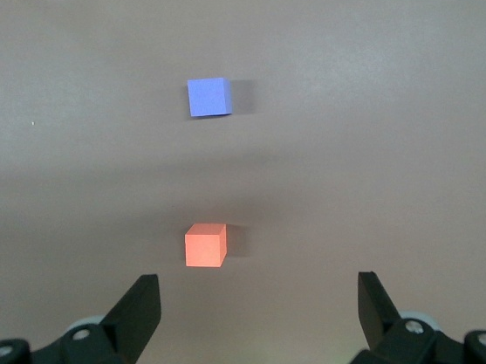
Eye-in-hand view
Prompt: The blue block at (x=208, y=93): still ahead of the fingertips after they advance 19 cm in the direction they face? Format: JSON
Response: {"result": true}

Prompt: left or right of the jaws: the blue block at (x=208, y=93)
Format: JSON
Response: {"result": "left"}

